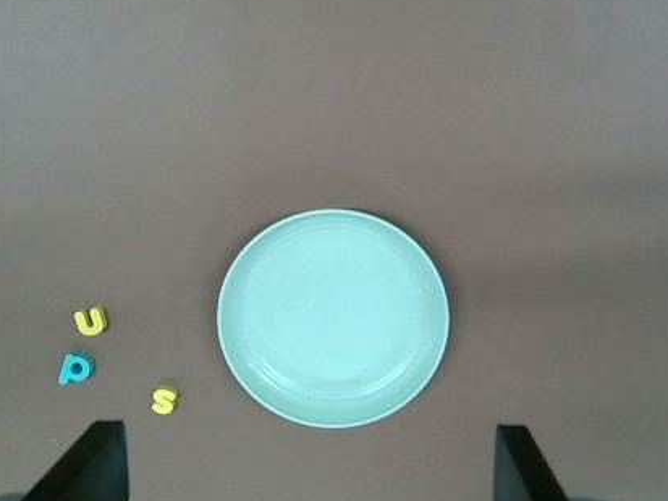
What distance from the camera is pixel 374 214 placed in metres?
0.54

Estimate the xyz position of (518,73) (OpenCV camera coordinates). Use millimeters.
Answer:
(152, -146, 501)

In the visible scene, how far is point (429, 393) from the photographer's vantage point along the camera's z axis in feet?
1.91

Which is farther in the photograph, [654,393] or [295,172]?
[654,393]

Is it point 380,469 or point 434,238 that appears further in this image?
point 380,469

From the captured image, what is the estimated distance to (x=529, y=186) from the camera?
20.69 inches

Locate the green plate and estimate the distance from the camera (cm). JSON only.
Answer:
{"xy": [332, 317], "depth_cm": 56.1}

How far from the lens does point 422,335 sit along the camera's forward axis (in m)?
0.55

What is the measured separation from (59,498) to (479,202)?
1.492 feet

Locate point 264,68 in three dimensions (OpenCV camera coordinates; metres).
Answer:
(-0.057, -0.150, 0.510)

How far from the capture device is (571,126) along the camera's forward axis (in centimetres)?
51.1

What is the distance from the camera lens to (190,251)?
555 mm

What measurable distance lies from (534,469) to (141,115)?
473mm

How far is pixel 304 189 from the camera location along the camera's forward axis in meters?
0.54

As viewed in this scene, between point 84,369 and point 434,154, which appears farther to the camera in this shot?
point 84,369

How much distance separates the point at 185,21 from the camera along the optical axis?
1.650ft

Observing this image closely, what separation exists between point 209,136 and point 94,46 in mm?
118

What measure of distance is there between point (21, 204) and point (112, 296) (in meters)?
0.11
